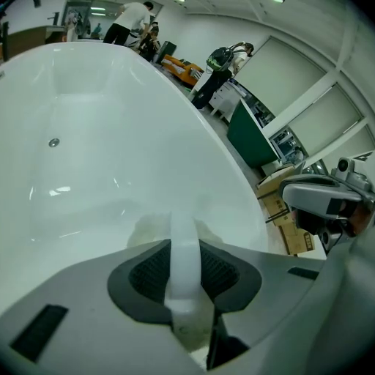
Q: Camera-to-spot at (271, 242) range?
[A] 0.3 m
[B] 0.7 m
[C] 1.4 m
A: C
Q: What's the camera depth reading for the spot at (119, 179)?
[A] 0.9 m
[B] 0.5 m
A: B
Q: Estimate how far from the lens the spot at (268, 104) is.
[A] 0.9 m
[B] 0.4 m
[C] 0.2 m
[D] 1.9 m
A: D
Q: Measured from the camera, is the spot at (100, 239) farther than the spot at (254, 131)?
[A] Yes
[B] No
A: B
Q: Quick check: how far is the spot at (100, 239) from the spot at (268, 104)?
[A] 3.4 m
[B] 2.0 m
A: A
Q: The spot at (259, 184) — depth?
[A] 17.9 m
[B] 8.2 m
[C] 3.7 m
[D] 1.7 m
A: D
